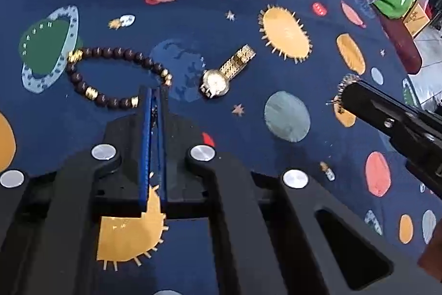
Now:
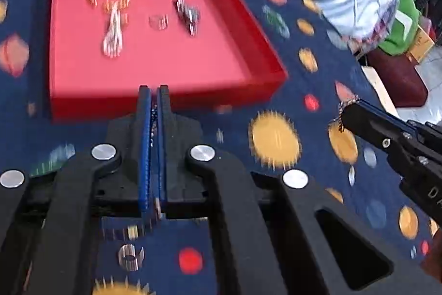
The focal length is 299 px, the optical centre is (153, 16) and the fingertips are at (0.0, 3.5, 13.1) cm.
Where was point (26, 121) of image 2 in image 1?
out of view
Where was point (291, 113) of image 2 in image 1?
[300, 14]
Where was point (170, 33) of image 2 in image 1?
out of view
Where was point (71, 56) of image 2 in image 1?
out of view
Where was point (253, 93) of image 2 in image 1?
out of view
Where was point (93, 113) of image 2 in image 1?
out of view
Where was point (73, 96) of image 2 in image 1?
out of view
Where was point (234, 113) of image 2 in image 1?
[244, 0]
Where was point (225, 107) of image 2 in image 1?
out of view
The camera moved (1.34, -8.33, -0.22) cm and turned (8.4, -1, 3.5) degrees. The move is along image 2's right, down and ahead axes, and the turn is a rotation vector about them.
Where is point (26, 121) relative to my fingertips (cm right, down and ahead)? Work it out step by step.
Same point in image 1: out of view, so can't triangulate
Estimated depth ≈ 24.6 cm
Right of the camera ≈ -11.8 cm
Down from the camera ≈ 9.7 cm
Offset = (right, down, depth) − fingertips = (-11.8, 9.7, 24.6) − (0.0, 3.5, 13.1) = (-11.8, 6.2, 11.5) cm
Between the fingers? no
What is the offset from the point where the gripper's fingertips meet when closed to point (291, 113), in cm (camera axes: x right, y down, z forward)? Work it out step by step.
Same point in image 1: (300, 14)
Lens distortion: too large to triangulate
Estimated depth ≈ 31.6 cm
Right of the camera ≈ 16.4 cm
Down from the camera ≈ 11.5 cm
Offset = (right, down, depth) − fingertips = (16.4, 11.5, 31.6) − (0.0, 3.5, 13.1) = (16.4, 8.0, 18.5) cm
Between the fingers? no
